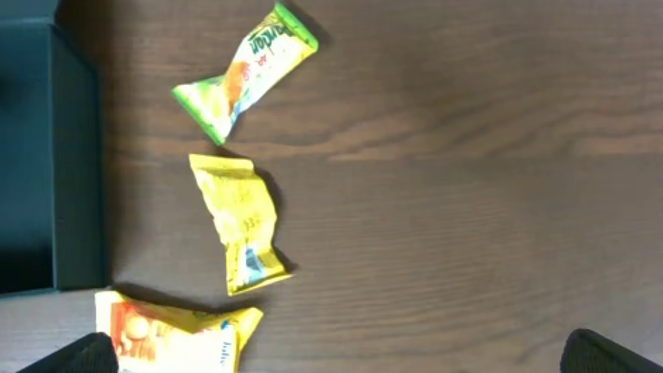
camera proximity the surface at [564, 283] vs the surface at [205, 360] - the surface at [205, 360]
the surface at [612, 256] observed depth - 41 cm
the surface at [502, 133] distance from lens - 42 cm
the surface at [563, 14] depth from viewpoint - 45 cm
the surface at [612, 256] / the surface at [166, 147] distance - 40 cm
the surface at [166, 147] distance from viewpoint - 38 cm
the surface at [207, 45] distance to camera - 40 cm
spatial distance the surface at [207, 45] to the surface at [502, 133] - 27 cm
